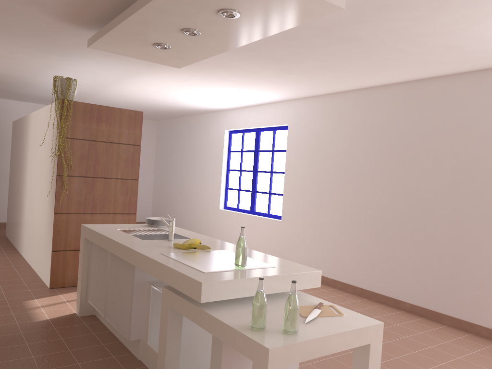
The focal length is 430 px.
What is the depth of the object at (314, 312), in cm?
218.5
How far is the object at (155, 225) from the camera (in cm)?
404.3
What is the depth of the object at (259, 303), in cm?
191.8
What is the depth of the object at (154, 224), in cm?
404.3
